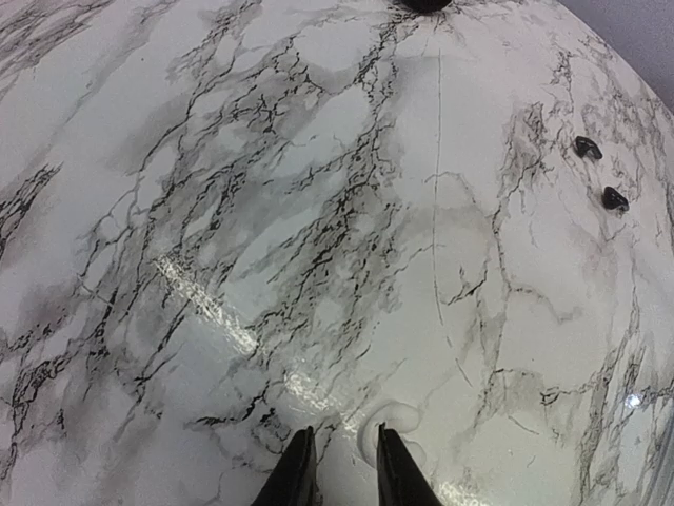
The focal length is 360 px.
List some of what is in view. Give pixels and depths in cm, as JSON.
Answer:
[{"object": "loose white earbud", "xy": [392, 421], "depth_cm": 12.8}]

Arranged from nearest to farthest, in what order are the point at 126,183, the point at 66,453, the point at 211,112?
the point at 66,453, the point at 126,183, the point at 211,112

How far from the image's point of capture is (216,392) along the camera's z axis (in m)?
0.12

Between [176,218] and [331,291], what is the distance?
0.232 feet

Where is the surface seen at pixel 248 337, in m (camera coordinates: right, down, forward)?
(-0.036, 0.029, 0.127)

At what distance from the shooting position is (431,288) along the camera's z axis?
150mm

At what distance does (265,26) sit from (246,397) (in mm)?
204

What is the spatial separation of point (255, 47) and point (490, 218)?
0.529 ft

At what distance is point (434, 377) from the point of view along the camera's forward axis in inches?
5.41

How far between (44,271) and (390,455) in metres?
0.15

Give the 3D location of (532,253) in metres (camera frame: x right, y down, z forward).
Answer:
(0.099, -0.004, 0.170)

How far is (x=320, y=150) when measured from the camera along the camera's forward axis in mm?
161

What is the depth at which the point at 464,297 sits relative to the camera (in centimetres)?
15.2

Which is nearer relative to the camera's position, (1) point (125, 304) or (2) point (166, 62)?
(1) point (125, 304)

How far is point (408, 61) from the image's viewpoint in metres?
0.20

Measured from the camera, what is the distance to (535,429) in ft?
0.46

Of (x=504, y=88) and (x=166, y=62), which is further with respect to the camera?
(x=504, y=88)

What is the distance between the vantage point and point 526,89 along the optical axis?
221mm
